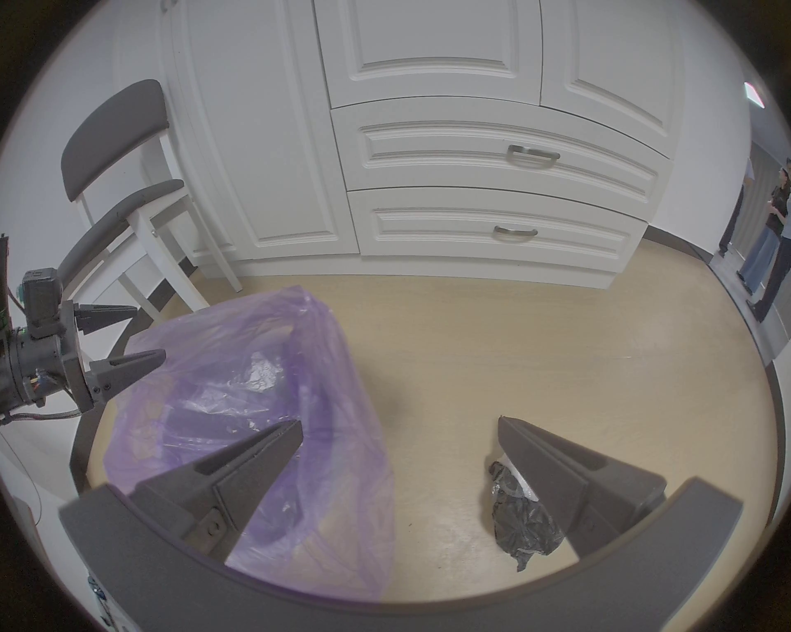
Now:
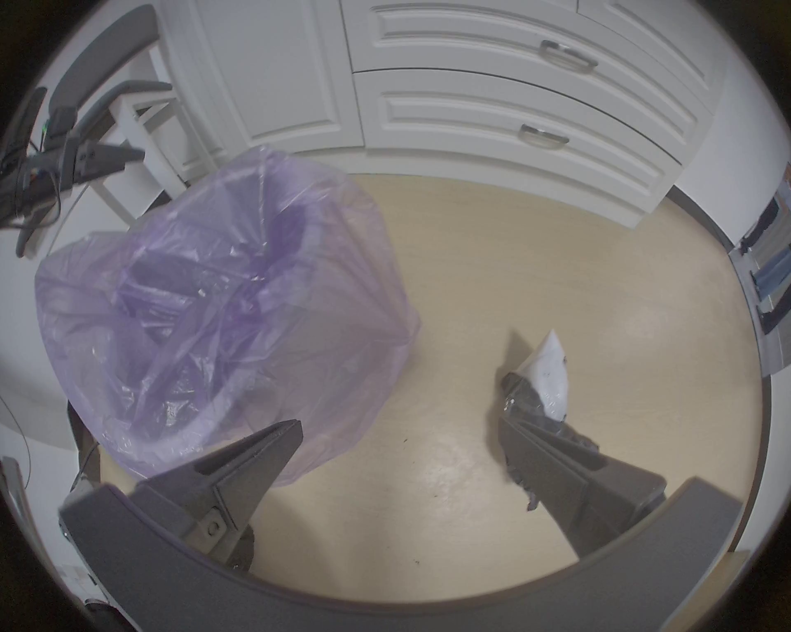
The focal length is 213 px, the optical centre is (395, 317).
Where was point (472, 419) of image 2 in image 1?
[466, 502]
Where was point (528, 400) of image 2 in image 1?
[509, 484]
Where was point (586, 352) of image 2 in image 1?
[568, 428]
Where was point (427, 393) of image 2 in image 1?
[426, 483]
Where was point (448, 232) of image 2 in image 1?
[436, 334]
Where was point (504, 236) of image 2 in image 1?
[486, 331]
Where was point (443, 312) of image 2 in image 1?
[436, 411]
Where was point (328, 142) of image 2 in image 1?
[327, 249]
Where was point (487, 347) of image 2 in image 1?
[475, 439]
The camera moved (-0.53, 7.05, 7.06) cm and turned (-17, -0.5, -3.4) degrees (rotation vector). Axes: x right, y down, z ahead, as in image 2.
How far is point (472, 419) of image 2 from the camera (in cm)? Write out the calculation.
Same point in image 1: (466, 502)
Lens distortion: too large to triangulate
Estimated depth ≈ 26.5 cm
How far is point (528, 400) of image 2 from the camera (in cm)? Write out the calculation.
Same point in image 1: (509, 484)
Lens distortion: too large to triangulate
Estimated depth ≈ 21.5 cm
